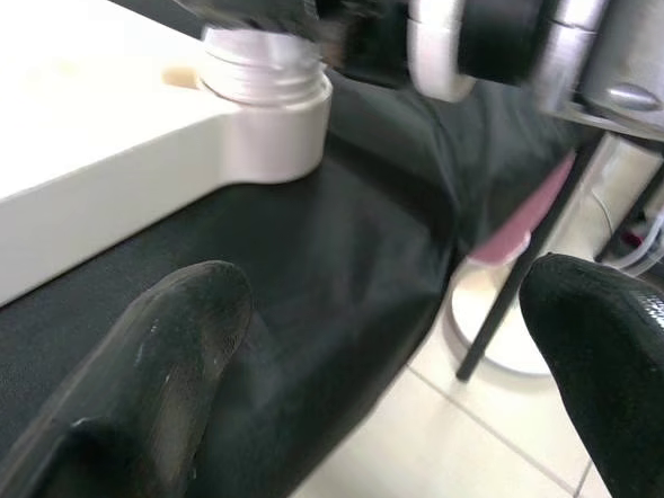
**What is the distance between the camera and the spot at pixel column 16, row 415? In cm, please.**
roughly 11.0 cm

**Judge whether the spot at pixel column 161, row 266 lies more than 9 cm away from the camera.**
yes

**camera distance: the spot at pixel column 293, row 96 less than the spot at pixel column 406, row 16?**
no

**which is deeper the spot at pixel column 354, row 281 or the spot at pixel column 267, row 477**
the spot at pixel column 354, row 281

